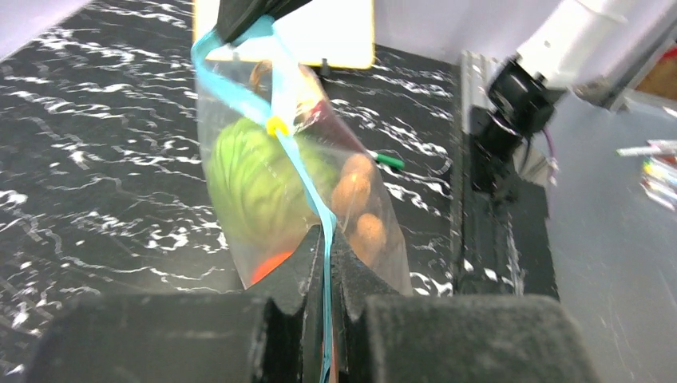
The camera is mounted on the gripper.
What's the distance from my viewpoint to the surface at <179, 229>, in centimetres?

approx. 39.3 centimeters

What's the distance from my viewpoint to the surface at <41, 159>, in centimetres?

approx. 42.2 centimeters

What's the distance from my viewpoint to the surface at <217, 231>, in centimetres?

approx. 39.9 centimeters

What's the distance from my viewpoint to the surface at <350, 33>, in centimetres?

approx. 59.8 centimeters

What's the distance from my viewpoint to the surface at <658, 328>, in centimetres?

approx. 40.9 centimeters

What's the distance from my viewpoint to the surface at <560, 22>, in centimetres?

approx. 39.8 centimeters

